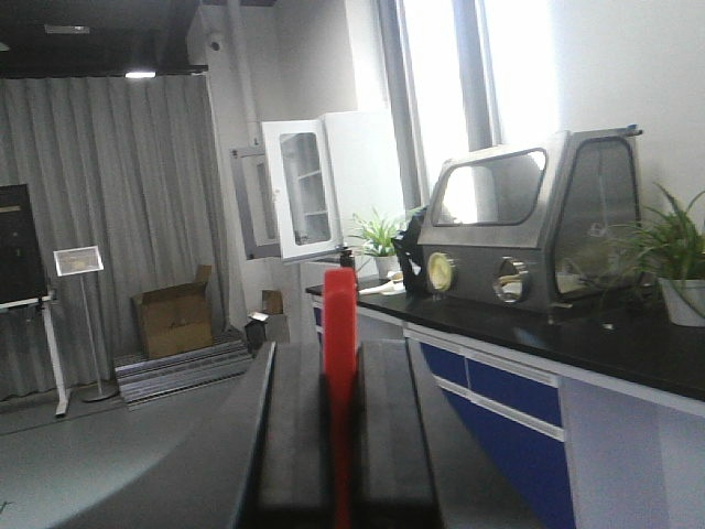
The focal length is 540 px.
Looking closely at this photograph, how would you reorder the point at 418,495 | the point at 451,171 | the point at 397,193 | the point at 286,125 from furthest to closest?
the point at 397,193 > the point at 286,125 > the point at 451,171 > the point at 418,495

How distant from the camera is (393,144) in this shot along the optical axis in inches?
130.64

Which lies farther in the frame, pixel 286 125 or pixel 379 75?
pixel 379 75

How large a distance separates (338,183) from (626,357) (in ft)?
6.91

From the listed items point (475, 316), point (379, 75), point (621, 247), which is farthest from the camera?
point (379, 75)

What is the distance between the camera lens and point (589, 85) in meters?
2.03

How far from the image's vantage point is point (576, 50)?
2.07m

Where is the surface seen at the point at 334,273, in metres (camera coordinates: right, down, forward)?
(-0.001, 0.006, 0.103)

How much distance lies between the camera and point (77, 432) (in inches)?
134.07

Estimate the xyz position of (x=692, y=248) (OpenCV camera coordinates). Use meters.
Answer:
(0.860, 0.016, 1.332)

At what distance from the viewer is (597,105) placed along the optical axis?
2.01 meters

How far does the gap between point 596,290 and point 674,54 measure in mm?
784

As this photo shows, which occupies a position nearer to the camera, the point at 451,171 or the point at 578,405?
the point at 578,405

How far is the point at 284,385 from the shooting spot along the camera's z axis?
0.311 feet

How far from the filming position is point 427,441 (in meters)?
0.08

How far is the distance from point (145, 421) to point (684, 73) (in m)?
3.28

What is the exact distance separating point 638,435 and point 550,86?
4.492ft

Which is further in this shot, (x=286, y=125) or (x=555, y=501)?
(x=286, y=125)

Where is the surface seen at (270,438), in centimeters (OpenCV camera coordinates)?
(-1.0, 3.0, 8.3)

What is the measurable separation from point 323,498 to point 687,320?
5.179ft

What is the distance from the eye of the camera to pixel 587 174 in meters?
1.66

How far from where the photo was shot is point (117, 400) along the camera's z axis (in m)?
3.93

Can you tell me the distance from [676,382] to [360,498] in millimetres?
1223
